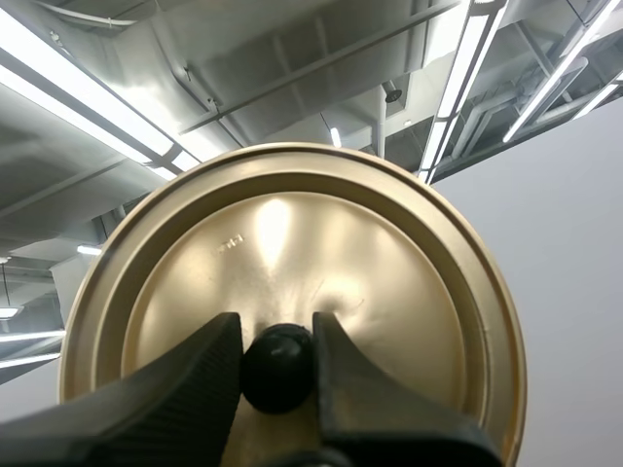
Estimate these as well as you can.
**Could you tell me how far apart the point at (x=12, y=297) and the point at (x=4, y=210) really are?**
The distance is about 6.5 ft.

**Can you tell how far the point at (x=31, y=362) is from the camera?**
Its depth is about 12.7 ft.

**The point at (x=189, y=140) or the point at (x=12, y=297): which one is farther away from the camera?**
The point at (x=12, y=297), it's more distant.

**What is the true 3D distance from the point at (x=23, y=151) to the point at (x=31, y=362)?**
Around 10.1 ft.

**What is the distance between the camera and the point at (x=23, y=151)?**
It's 6.0 ft away.

**Tell me the distance from the camera to the point at (x=23, y=295).**
12.3 ft.

**What's the range from the camera to the point at (x=318, y=35)?**
That's 6.0 ft.

